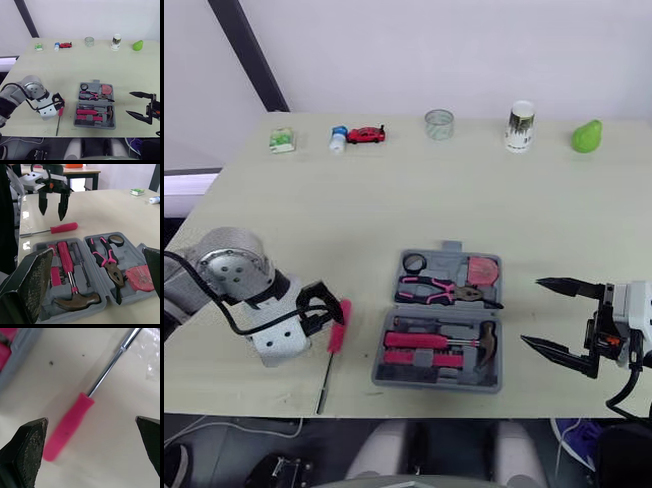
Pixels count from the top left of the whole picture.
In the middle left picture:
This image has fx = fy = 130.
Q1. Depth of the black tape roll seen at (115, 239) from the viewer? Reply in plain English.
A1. The depth of the black tape roll seen at (115, 239) is 14 in.

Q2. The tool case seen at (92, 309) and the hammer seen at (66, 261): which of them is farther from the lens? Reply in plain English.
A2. In this photo, of the tool case seen at (92, 309) and the hammer seen at (66, 261), the more distant one is the hammer.

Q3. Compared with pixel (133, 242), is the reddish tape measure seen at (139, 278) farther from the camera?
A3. No

